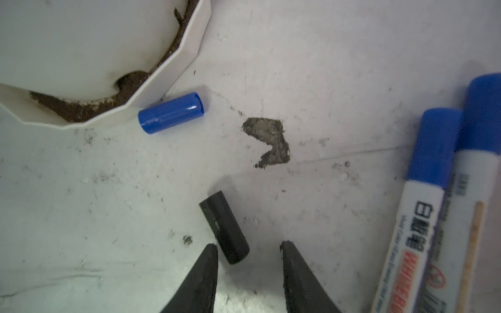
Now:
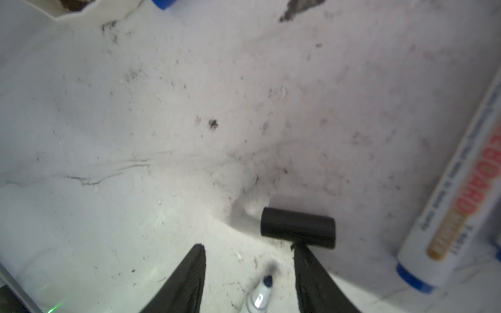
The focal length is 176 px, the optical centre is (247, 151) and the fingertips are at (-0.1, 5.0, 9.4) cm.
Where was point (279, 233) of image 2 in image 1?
out of view
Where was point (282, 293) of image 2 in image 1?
out of view
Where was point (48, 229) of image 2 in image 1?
out of view
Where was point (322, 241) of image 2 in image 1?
out of view
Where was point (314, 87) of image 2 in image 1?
[280, 221]
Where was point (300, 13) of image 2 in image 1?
[270, 165]
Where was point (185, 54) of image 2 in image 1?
[167, 172]
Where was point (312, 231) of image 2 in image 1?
out of view
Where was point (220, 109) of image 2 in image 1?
[196, 227]
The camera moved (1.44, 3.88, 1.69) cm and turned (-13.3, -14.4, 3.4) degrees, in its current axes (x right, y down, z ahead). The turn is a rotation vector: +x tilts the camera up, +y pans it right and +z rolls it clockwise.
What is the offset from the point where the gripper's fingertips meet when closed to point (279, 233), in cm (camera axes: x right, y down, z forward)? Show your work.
Same point in image 1: out of view, so can't triangulate
Depth ≈ 8.6 cm
Right of the camera ≈ 1.5 cm
Down from the camera ≈ 3.8 cm
From the fingertips = (right, down, depth) - fingertips = (1.5, 3.8, 8.6) - (-0.1, 5.0, 9.4) = (1.6, -1.2, -0.8) cm
If I closed now, would that point be between the fingertips? maybe
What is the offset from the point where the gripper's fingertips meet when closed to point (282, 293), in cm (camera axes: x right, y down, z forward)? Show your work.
Same point in image 1: out of view, so can't triangulate
Depth ≈ 10.5 cm
Right of the camera ≈ 2.1 cm
Down from the camera ≈ 7.9 cm
From the fingertips = (right, down, depth) - fingertips = (2.1, 7.9, 10.5) - (-0.1, 5.0, 9.4) = (2.2, 2.9, 1.1) cm
If I closed now, would that point be between the fingertips? no
